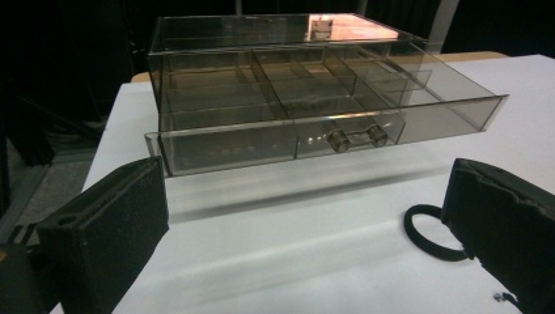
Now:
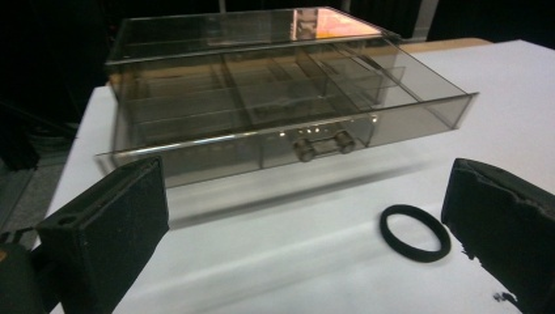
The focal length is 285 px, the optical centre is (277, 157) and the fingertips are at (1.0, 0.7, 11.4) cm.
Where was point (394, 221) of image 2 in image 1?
[419, 220]
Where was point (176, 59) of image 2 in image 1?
[211, 53]
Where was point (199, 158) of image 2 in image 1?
[233, 146]
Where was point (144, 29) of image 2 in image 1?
[179, 26]
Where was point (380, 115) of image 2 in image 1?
[411, 113]
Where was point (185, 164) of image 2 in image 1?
[218, 150]
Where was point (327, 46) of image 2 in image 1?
[353, 49]
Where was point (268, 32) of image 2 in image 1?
[296, 33]
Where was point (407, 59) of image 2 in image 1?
[434, 62]
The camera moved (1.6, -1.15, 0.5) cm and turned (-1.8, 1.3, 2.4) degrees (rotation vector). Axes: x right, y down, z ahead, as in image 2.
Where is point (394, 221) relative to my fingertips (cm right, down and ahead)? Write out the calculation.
Same point in image 1: (419, 220)
Lens distortion: small
Corrected for the turn = (419, 220) rotated by (1.8, -1.3, -2.4) degrees = (412, 204)
Parallax in x = 412 - 394 = 18 px
Pixels from centre = 412 - 277 = 135 px
Depth = (focal length * move right - pixels from centre * move ahead) / parallax = (285 * 1.6 - 135 * 0.5) / 18 = (456 - 67.5) / 18 = 388.5 / 18 = 21.6 cm
Right of the camera = (x - centre x) * depth / focal length = (394 - 277) * 21.6 / 285 = 8.9 cm
Down from the camera = (y - centre y) * depth / focal length = (221 - 157) * 21.6 / 285 = 4.9 cm
Offset = (right, down, depth) - fingertips = (8.9, 4.9, 21.6) - (1.0, 0.7, 11.4) = (7.9, 4.2, 10.2) cm
Between the fingers? no
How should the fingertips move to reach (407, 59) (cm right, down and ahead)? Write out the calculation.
Same point in image 1: (434, 62)
Lens distortion: small
Corrected for the turn = (434, 62) rotated by (1.8, -1.3, -2.4) degrees = (423, 47)
Parallax in x = 423 - 407 = 16 px
Pixels from centre = 423 - 277 = 146 px
Depth = (focal length * move right - pixels from centre * move ahead) / parallax = (285 * 1.6 - 146 * 0.5) / 16 = (456 - 73) / 16 = 383 / 16 = 23.9 cm
Right of the camera = (x - centre x) * depth / focal length = (407 - 277) * 23.9 / 285 = 10.9 cm
Down from the camera = (y - centre y) * depth / focal length = (59 - 157) * 23.9 / 285 = -8.2 cm
Offset = (right, down, depth) - fingertips = (10.9, -8.2, 23.9) - (1.0, 0.7, 11.4) = (9.9, -8.9, 12.5) cm
Between the fingers? no
